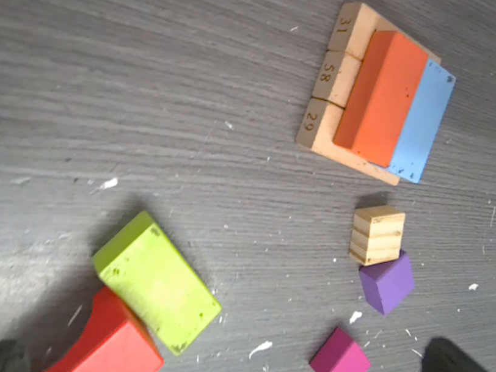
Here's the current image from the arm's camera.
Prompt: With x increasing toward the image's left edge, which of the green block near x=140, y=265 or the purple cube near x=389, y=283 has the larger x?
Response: The green block.

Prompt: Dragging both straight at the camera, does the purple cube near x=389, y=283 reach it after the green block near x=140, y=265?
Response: Yes.

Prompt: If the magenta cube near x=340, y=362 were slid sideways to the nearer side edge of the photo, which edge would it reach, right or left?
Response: Right.

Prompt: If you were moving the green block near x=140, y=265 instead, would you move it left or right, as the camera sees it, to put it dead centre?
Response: Right.

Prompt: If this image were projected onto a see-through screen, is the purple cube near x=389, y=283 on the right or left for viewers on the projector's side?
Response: Right.

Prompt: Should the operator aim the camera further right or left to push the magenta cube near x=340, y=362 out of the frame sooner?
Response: Left.

